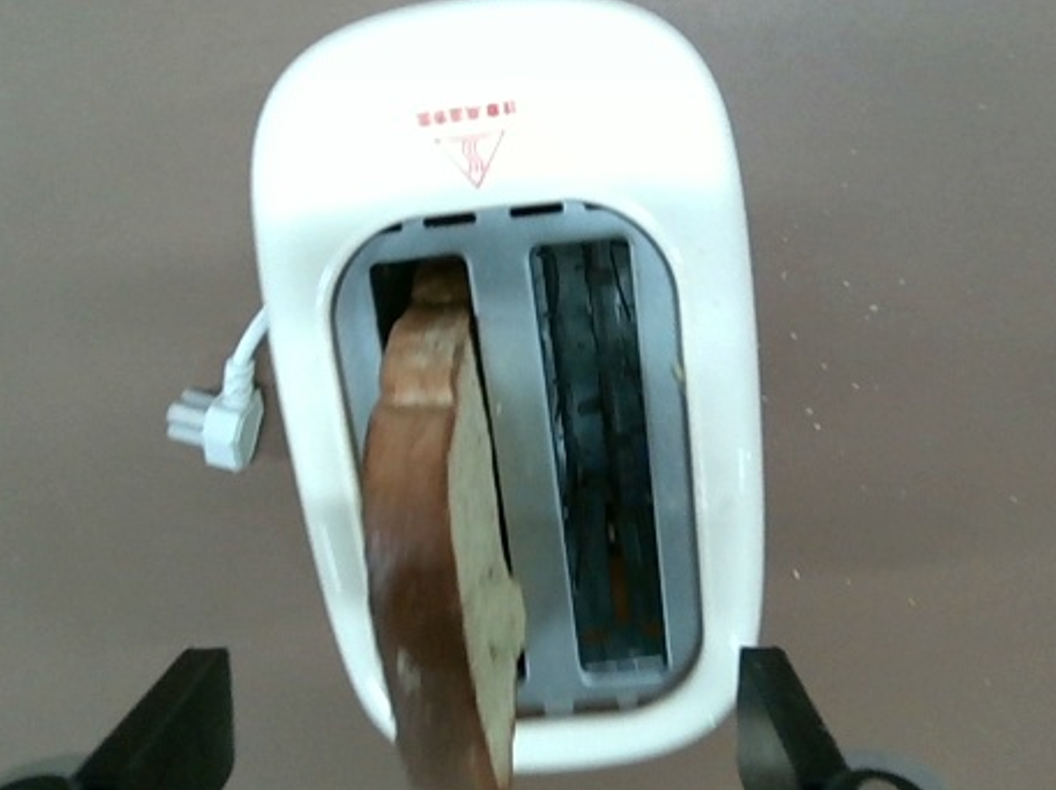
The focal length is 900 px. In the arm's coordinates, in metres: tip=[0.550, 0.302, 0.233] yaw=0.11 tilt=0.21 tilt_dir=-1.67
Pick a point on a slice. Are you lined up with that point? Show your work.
Slice: pixel (447, 597)
Spot straight below the gripper: (517, 474)
Gap right in the image ≈ -0.008 m
Gap up in the image ≈ 0.007 m (measured in the arm's xy plane; from this camera angle, the point appears below the landing spot)
Image right, in the arm's axes = (cos(yaw), sin(yaw)) = (cos(0.11), sin(0.11)) = (0.994, 0.110)
Image up, in the arm's axes = (-sin(yaw), cos(yaw)) = (-0.110, 0.994)
Move = gap right × image right + gap up × image up = -0.008 × (0.994, 0.110) + 0.007 × (-0.110, 0.994) = (-0.009, 0.006) m
Goal = tip + move = (0.550, 0.302) + (-0.009, 0.006) = (0.541, 0.308) m
Length of the move = √((-0.009)² + 0.006²) = 0.011 m
Lined up (within 0.02 m)? 0.011 < 0.02, so yes
